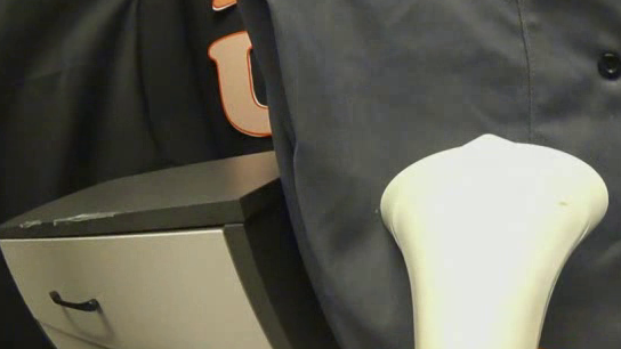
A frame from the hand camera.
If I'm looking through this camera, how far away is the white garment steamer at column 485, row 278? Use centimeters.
10.5 centimeters
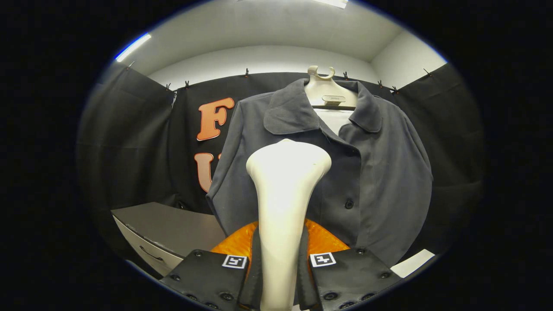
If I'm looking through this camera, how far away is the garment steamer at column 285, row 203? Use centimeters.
11.3 centimeters
